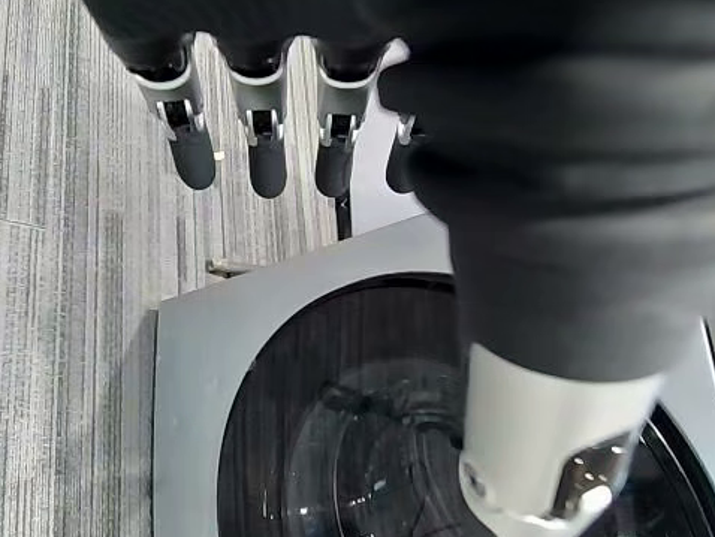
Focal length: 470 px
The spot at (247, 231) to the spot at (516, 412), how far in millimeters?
Approximately 870mm.

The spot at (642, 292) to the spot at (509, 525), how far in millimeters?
Approximately 67mm.

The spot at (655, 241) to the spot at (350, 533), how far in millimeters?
Approximately 474mm.

